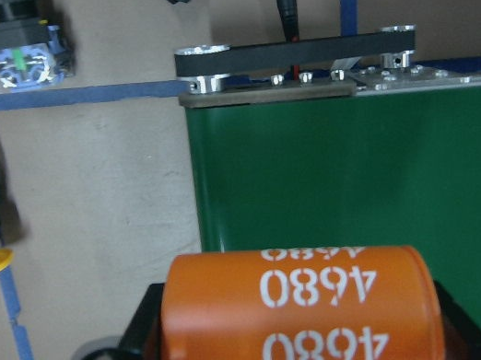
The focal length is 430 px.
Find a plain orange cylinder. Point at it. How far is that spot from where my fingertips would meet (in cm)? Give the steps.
Where the fingertips would meet: at (290, 293), depth ≈ 16.0 cm
Plain orange cylinder: at (354, 302), depth ≈ 10.9 cm
Forward = object depth − fingertip depth = 10.9 − 16.0 = -5.1 cm
Right of the fingertips ≈ 1.2 cm
Down from the fingertips ≈ -1.6 cm
Straight-line distance = √(forward² + right² + down²) = √((-5.1)² + 1.2² + (-1.6)²) = 5.5 cm
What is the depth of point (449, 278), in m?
0.22
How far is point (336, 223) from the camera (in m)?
0.21
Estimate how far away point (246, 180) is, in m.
0.20
